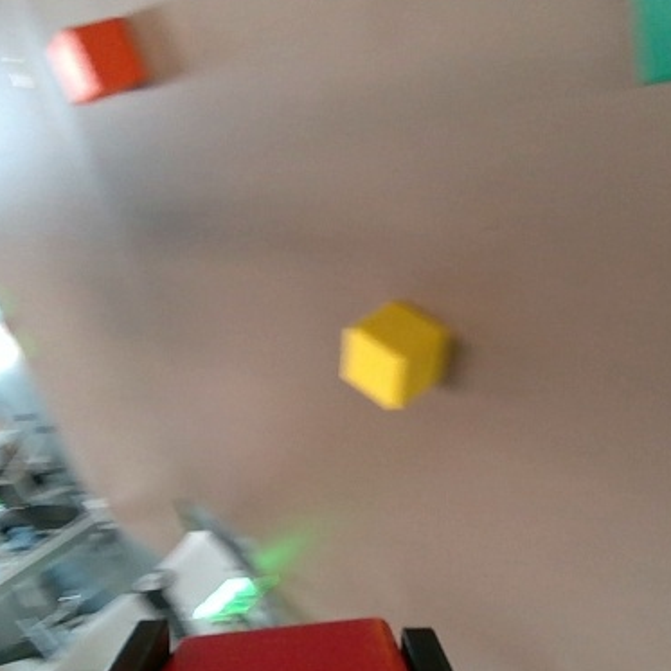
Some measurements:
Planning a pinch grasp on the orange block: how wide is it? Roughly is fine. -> 7 cm
